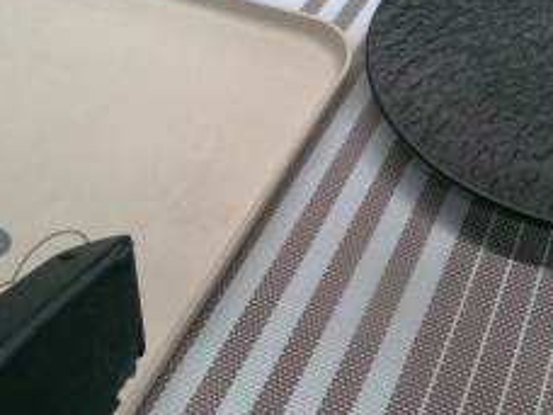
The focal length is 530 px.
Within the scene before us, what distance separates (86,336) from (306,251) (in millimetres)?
159

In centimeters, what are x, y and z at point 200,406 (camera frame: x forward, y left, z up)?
(20.1, 2.8, -7.4)

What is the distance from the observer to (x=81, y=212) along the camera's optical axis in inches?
10.09

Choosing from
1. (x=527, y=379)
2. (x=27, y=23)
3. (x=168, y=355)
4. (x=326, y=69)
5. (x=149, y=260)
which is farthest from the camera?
(x=27, y=23)

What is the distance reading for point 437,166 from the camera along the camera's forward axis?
0.708 ft

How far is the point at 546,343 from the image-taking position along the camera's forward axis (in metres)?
0.192

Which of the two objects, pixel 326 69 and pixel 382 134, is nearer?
pixel 382 134

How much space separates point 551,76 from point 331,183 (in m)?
0.127

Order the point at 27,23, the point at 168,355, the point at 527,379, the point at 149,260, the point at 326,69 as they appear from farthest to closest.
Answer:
the point at 27,23 > the point at 326,69 > the point at 149,260 > the point at 168,355 > the point at 527,379

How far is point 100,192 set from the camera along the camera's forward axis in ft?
0.856

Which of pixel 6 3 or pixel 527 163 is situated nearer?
pixel 527 163

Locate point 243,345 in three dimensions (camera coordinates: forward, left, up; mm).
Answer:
(211, 12, -55)

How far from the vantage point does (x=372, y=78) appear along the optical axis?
250mm

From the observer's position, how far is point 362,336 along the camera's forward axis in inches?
8.10

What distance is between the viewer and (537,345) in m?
0.192

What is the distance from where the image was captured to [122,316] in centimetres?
8.6

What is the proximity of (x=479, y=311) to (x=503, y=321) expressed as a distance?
0.010 m

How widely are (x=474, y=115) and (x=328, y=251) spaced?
0.096m

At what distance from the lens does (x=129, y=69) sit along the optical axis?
12.09 inches

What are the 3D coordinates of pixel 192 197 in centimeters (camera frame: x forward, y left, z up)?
(25.2, 3.7, 0.4)

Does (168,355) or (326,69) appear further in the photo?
(326,69)

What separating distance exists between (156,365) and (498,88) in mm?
201

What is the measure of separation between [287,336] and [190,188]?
8.7 centimetres
